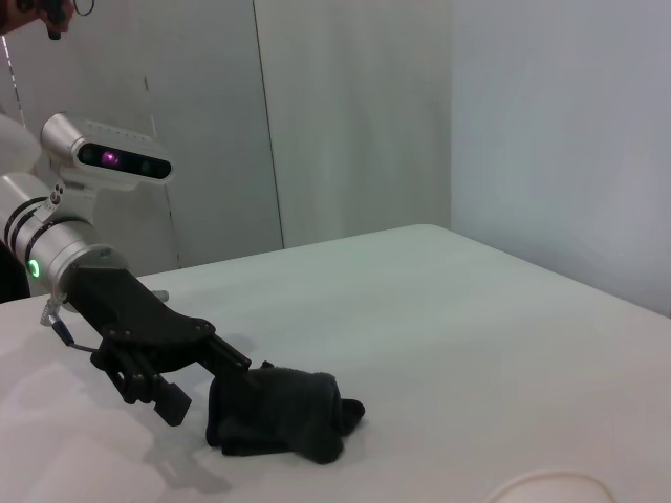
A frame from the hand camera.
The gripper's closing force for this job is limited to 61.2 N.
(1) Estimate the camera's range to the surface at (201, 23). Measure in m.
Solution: ~1.83 m.
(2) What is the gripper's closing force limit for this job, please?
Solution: 61.2 N
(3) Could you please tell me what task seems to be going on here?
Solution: A robot arm appears to be grasping or handling a dark piece of cloth on a white table.
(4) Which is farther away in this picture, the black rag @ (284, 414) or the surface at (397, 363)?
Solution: The surface at (397, 363).
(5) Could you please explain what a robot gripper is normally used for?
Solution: It is normally used for grasping, holding and moving objects.
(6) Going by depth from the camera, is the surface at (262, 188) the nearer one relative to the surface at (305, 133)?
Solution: No.
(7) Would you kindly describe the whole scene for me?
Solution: A robot arm with a black two-fingered gripper and a mounted camera reaches in from the left over a white tabletop. A dark, crumpled piece of fabric lies by the gripper, and the rest of the visible surface is mostly clear. Plain pale panels stand behind the table.
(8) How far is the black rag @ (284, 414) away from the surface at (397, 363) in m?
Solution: ~0.14 m.
